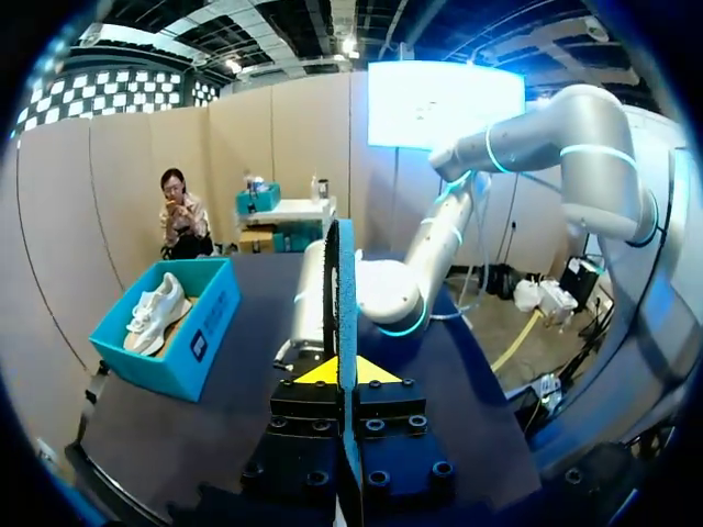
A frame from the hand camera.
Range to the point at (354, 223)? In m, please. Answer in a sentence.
It's 2.05 m away.
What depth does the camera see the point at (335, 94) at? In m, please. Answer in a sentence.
That's 1.55 m.
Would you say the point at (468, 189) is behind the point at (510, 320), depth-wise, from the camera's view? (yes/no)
No.
